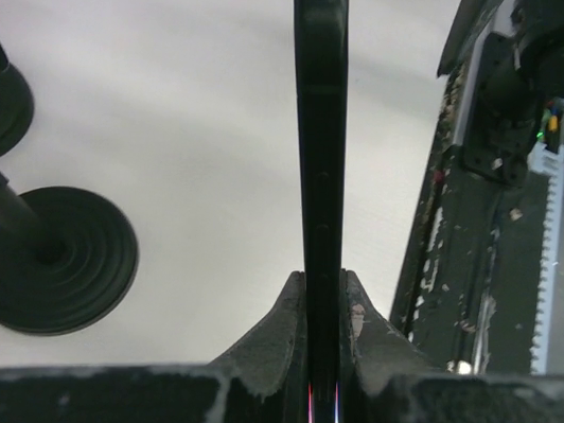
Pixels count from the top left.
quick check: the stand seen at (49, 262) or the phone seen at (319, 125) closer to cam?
the phone
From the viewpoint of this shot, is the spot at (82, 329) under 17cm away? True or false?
false
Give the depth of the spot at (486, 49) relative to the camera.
50.4cm
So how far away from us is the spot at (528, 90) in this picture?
42.0cm
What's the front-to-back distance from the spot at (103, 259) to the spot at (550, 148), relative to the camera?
12.4cm
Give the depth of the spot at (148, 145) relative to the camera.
40.7cm
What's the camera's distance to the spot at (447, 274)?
39.8cm
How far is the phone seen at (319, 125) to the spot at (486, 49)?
51.7cm
